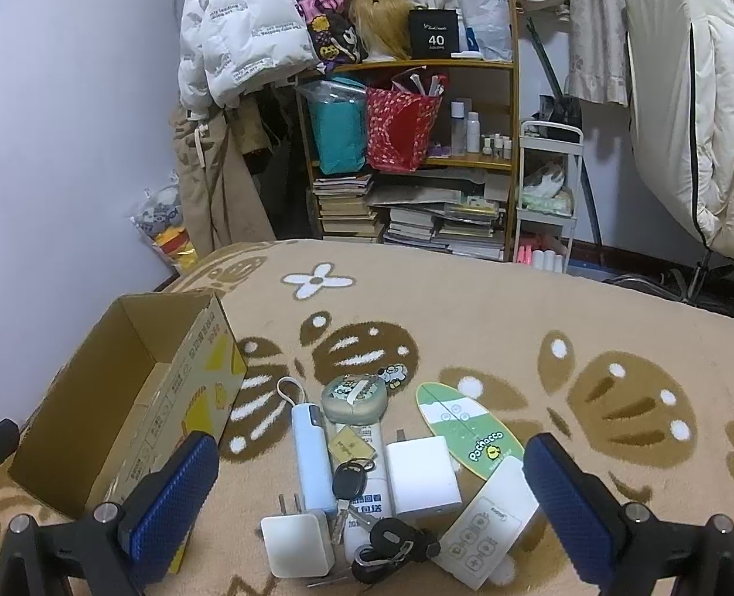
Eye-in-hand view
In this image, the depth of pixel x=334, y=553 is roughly 224 mm.
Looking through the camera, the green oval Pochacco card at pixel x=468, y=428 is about 300 mm away.
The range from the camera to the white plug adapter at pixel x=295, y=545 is 206 mm.
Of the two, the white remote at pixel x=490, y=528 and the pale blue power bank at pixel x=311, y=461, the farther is the pale blue power bank.
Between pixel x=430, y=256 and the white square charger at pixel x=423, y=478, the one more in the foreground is the white square charger at pixel x=423, y=478.
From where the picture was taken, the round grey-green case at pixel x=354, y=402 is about 304 mm away.
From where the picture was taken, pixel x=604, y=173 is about 1077 mm away.
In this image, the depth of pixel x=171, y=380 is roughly 248 mm.
